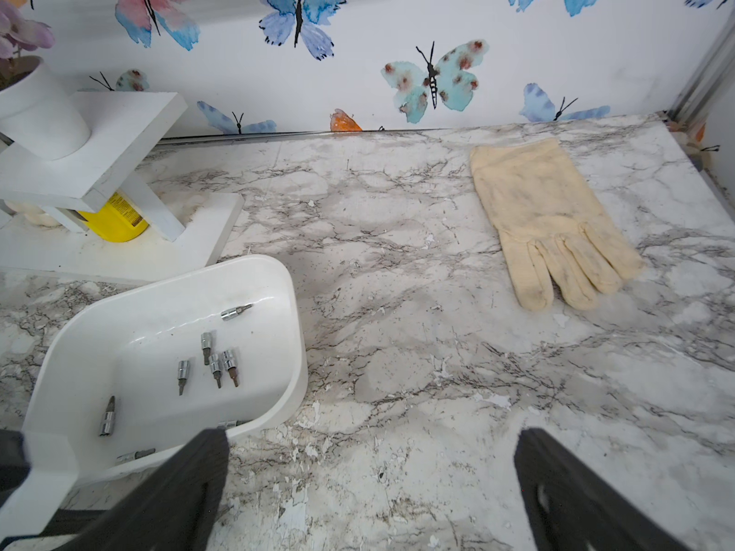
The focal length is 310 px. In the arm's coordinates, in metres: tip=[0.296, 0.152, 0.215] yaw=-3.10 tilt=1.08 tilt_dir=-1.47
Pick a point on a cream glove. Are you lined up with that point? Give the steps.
Cream glove: pixel (541, 215)
Spot straight below the gripper: (394, 484)
Error right in the picture ~ 0.193 m
Error up in the picture ~ 0.256 m
Picture right, in the arm's axes = (cos(yaw), sin(yaw)) = (cos(-3.10), sin(-3.10)) = (-0.999, -0.042)
Picture up, in the arm's axes = (-sin(yaw), cos(yaw)) = (0.042, -0.999)
Move = error right * picture right + error up * picture up = 0.193 * (-0.999, -0.042) + 0.256 * (0.042, -0.999) = (-0.182, -0.264) m
Goal = tip + move = (0.296, 0.152) + (-0.182, -0.264) = (0.114, -0.112) m
Length of the move = sqrt((-0.182)**2 + (-0.264)**2) = 0.321 m
Lined up (within 0.02 m)? 0.321 >= 0.02, so no
